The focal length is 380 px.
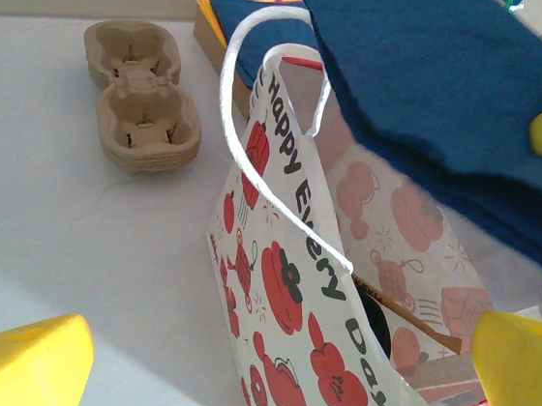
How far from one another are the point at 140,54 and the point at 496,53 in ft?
1.49

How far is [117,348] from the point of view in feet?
1.16

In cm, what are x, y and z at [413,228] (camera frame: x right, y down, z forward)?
(11.3, 2.0, 30.0)

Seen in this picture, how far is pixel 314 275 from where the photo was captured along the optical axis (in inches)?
7.55

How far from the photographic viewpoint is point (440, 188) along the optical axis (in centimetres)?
14.4

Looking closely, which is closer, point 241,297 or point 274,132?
point 274,132

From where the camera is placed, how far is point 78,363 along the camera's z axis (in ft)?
0.30

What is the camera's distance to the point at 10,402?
70 mm

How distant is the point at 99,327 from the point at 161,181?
174 millimetres

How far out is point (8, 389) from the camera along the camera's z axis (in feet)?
0.23

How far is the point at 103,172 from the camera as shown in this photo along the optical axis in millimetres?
438

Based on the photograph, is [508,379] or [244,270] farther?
[244,270]

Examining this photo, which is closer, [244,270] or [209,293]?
[244,270]

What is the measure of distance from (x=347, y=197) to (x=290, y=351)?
7.00 inches

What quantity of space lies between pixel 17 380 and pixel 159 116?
1.361ft

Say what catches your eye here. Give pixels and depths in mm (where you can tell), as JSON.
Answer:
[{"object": "white cord handle", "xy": [237, 146]}, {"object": "thin wooden stick", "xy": [405, 314], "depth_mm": 303}, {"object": "brown moulded-pulp two-cup carrier", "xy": [144, 105], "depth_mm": 440}]

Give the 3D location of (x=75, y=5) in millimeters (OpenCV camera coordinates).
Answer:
(-293, -296, 557)

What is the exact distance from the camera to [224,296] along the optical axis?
386 millimetres
